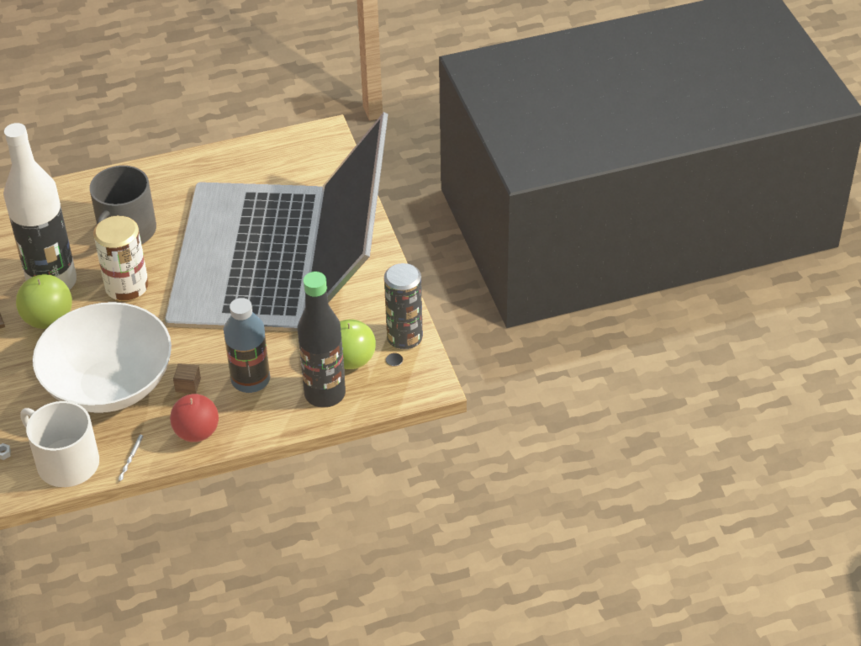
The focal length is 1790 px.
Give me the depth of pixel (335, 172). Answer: About 2.82m.
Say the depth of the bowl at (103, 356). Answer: About 2.62m.
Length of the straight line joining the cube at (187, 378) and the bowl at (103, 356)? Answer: About 0.15m.
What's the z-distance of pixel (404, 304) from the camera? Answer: About 2.55m.
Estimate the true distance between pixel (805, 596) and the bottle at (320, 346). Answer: About 1.32m.
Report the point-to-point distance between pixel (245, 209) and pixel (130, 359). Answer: About 0.34m.
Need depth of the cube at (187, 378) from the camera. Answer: About 2.56m.
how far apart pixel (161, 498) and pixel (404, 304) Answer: About 1.15m.
